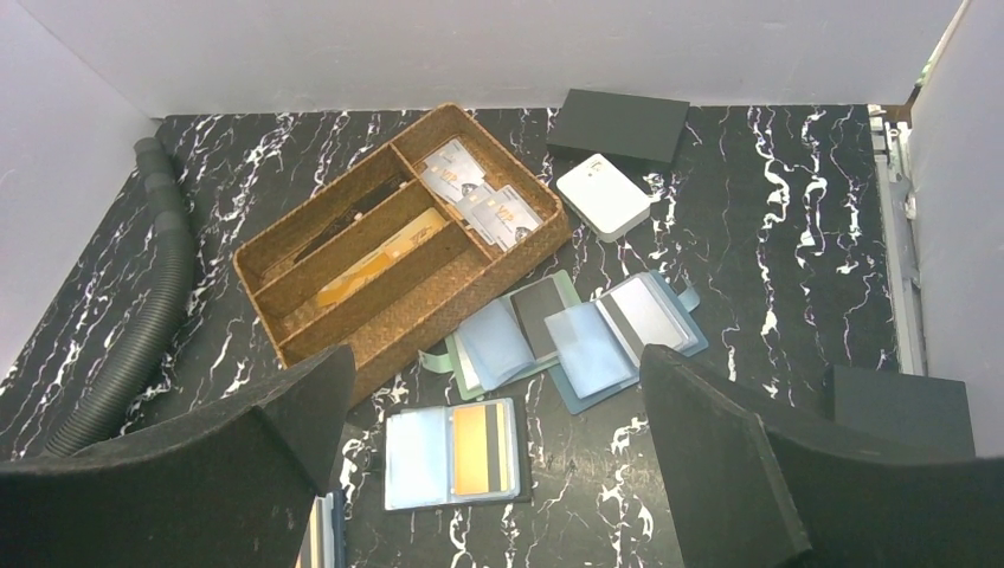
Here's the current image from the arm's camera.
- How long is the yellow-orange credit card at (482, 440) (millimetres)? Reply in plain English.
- About 86 millimetres, I think.
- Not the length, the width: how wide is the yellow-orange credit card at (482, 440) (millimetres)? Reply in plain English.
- 57 millimetres
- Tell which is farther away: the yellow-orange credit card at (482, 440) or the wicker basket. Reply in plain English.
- Farther: the wicker basket
